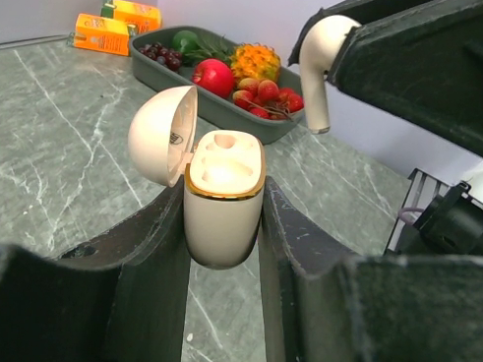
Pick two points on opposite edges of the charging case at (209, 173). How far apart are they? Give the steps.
Actual size ≈ 5.2 cm
Edges: (159, 93), (253, 243)
Apparent size = √((253 - 159)² + (243 - 93)²) = 177 px
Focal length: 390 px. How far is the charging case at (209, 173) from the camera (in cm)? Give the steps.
Depth = focal length · actual size / apparent size = 390 · 5.2 / 177 = 11.5 cm
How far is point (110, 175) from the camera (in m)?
0.510
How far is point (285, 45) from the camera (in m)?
0.826
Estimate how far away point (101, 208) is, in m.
0.461
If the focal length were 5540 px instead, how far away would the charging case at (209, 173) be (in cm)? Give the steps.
Depth = focal length · actual size / apparent size = 5540 · 5.2 / 177 = 162.8 cm
